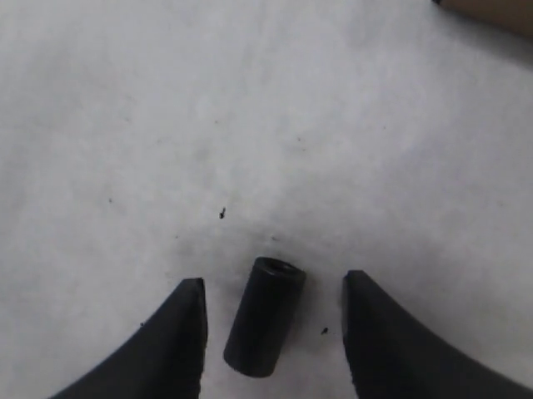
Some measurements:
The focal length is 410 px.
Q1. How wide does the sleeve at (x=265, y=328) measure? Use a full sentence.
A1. In reality, the sleeve at (x=265, y=328) is 1.7 centimeters wide.

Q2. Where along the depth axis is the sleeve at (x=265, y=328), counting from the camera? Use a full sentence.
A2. The camera sees the sleeve at (x=265, y=328) at a depth of 12.8 centimeters.

